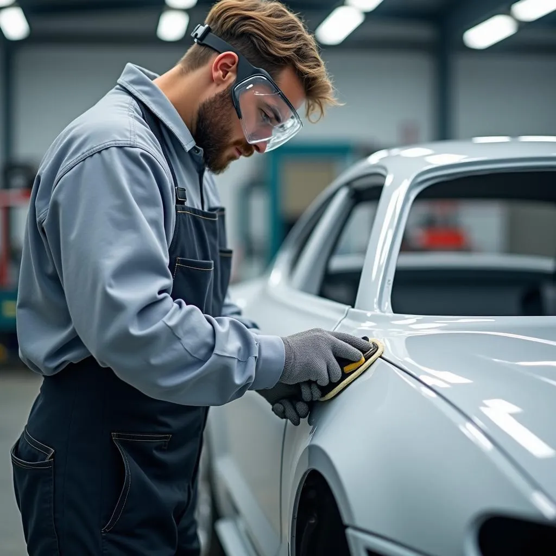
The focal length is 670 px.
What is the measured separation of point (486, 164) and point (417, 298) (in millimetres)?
1606

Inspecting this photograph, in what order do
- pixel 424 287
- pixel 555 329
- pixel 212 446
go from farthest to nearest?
1. pixel 424 287
2. pixel 212 446
3. pixel 555 329

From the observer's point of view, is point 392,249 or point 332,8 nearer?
point 392,249

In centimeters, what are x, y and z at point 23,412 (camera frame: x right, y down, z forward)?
(-181, 96, 477)

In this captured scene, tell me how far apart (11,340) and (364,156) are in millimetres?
5592

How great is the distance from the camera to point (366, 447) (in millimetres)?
1200

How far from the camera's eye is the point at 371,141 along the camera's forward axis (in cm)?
1088

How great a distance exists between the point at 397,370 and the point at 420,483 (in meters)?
0.28

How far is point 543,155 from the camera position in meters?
1.79

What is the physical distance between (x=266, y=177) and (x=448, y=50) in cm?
379

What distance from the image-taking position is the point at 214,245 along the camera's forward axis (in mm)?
1570

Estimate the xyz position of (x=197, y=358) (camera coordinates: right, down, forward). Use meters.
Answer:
(-0.15, 0.14, 1.22)

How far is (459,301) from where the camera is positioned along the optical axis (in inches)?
132

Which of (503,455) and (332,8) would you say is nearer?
(503,455)

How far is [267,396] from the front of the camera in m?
1.55

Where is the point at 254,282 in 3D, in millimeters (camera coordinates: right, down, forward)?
(-111, 20, 3236)

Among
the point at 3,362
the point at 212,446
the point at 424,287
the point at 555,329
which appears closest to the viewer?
the point at 555,329

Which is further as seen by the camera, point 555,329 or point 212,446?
point 212,446

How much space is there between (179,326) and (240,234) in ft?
32.3

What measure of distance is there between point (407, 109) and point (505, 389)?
10479mm

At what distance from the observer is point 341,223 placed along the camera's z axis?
2.51 metres

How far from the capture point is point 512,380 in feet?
3.99

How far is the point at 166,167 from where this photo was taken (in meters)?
1.35
